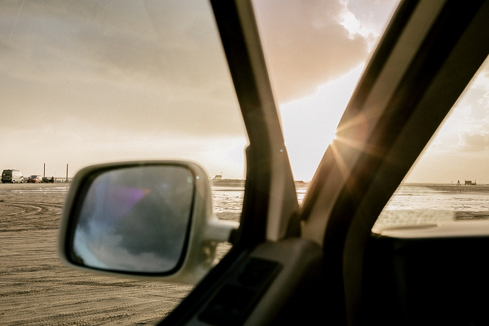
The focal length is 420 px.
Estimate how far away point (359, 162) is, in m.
0.568
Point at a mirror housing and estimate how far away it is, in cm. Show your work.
Position in the image: (141, 219)
Edge pixels: (62, 217), (238, 225)
Span in the image = √((238 - 62)² + (225 - 217)²) = 176 px
True span ≈ 24.0 cm
Depth = focal length · true span / span in the image = 420 · 24.0 / 176 = 57.3 cm
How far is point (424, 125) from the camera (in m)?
0.552
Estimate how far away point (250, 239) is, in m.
0.572
